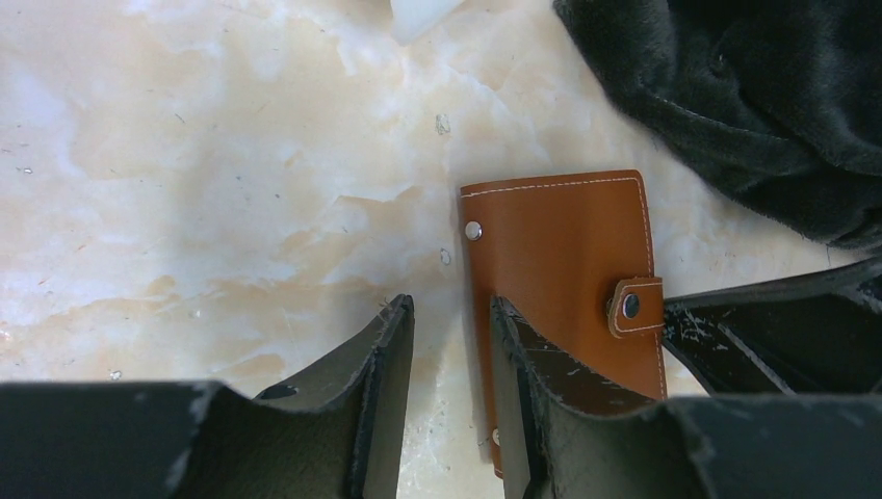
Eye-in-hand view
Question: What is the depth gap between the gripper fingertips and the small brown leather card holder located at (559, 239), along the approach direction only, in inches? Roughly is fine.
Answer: 1

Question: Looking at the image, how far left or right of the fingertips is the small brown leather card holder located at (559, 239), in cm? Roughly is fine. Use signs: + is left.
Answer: -4

